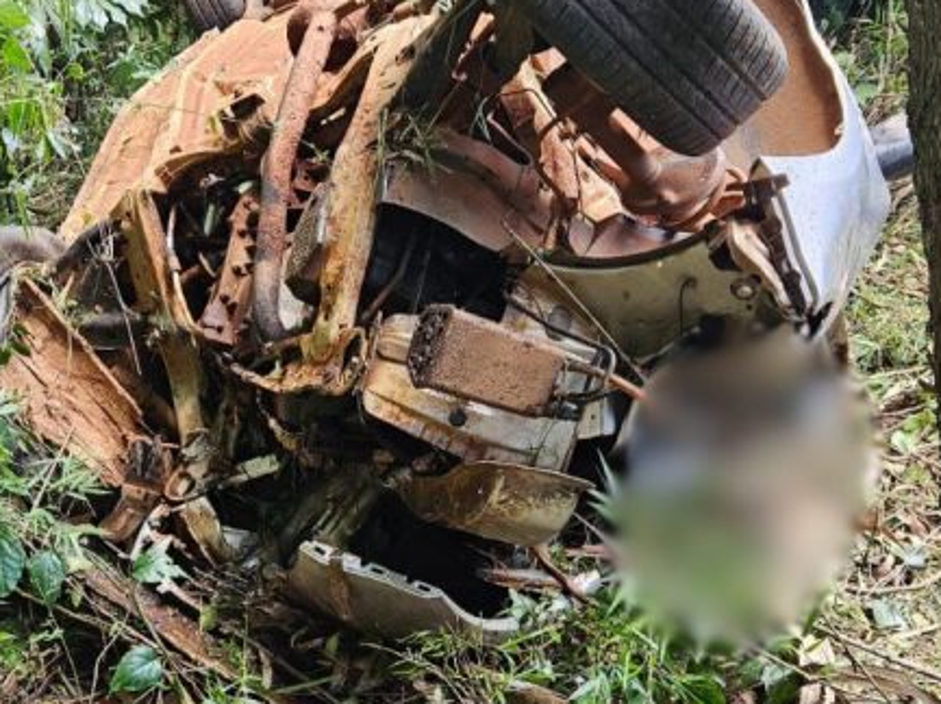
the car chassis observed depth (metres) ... 2.6
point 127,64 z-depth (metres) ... 3.6
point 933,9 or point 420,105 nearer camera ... point 933,9
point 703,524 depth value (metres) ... 1.8
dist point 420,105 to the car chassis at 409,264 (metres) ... 0.3
